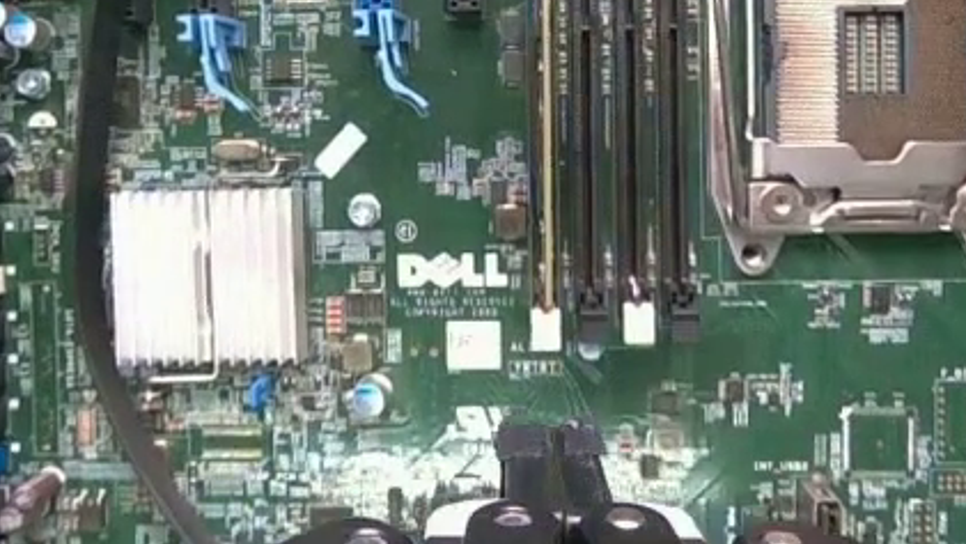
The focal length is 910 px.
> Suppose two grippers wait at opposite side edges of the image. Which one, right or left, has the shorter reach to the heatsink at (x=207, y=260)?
Left.
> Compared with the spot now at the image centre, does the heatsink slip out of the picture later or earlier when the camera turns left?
Later.
